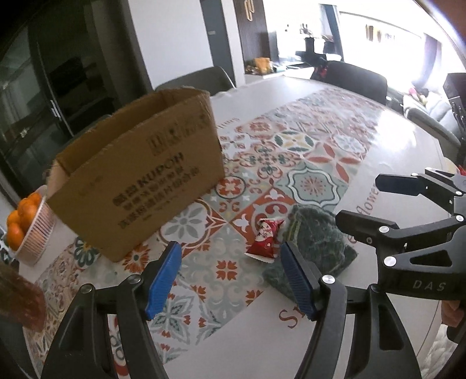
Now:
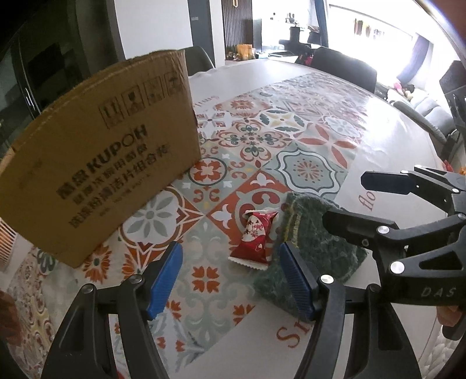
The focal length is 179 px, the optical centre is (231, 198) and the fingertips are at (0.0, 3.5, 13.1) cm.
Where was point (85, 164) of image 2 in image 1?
[136, 180]
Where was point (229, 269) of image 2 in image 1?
[244, 262]
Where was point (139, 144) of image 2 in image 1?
[177, 166]
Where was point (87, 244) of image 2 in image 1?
[129, 243]
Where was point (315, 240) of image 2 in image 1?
[311, 240]
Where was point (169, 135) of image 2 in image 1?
[200, 159]
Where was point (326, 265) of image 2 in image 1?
[318, 260]
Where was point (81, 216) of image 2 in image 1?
[129, 220]
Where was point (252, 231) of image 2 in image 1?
[263, 234]
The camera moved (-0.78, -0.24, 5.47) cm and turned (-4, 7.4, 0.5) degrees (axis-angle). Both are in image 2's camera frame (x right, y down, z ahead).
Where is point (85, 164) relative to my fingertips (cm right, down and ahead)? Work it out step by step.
In image 1: (136, 180)
Lens distortion: too large to triangulate
Estimated depth ~ 11.3 cm
Right of the camera ~ -12.4 cm
Down from the camera ~ -2.9 cm
Offset = (right, down, depth) - fingertips = (-12.4, -2.9, 11.3) - (0.0, 3.5, 13.1) = (-12.4, -6.4, -1.8) cm
Between the fingers? no
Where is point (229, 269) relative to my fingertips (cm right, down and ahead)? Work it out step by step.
In image 1: (244, 262)
Lens distortion: small
With the camera's turn undone = (244, 262) rotated by (4, -7.4, -0.5) degrees = (221, 248)
Parallax in y = 248 - 269 = -21 px
Pixels from centre = 248 - 198 = 50 px
Depth = (focal length * move down - pixels from centre * move ahead) / parallax = (179 * (-0.24) - 50 * 5.47) / (-21) = (-42.96 - 273.5) / (-21) = -316.46 / (-21) = 15.1 cm
Right of the camera ~ -0.2 cm
Down from the camera ~ 6.3 cm
Offset = (right, down, depth) - fingertips = (-0.2, 6.3, 15.1) - (0.0, 3.5, 13.1) = (-0.2, 2.8, 2.0) cm
Between the fingers? no
